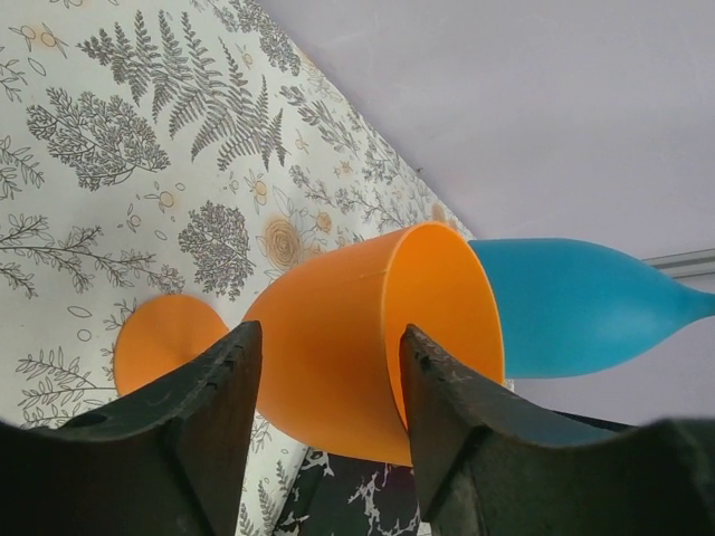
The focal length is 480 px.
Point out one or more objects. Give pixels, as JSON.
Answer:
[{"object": "orange glass", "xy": [327, 335]}]

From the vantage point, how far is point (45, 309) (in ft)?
0.685

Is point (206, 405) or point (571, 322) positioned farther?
point (571, 322)

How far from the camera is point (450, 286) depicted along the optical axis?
19.3 centimetres

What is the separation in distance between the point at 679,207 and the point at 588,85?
26.3 cm

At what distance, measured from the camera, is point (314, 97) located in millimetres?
417

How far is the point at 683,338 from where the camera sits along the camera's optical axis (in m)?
0.685

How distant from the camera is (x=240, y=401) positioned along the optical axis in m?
0.115

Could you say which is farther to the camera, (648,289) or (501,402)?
(648,289)

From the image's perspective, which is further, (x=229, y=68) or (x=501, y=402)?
(x=229, y=68)

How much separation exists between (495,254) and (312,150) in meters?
0.196

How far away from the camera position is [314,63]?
43.1 cm

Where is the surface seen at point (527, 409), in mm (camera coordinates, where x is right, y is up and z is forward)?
(29, -25, 84)

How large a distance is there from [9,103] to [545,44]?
1.242 ft

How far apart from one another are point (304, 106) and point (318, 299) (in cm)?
28.9

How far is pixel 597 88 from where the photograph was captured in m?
0.436

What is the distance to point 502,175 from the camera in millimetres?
567

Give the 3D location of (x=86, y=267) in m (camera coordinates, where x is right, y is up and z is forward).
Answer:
(-0.133, 0.000, 0.228)
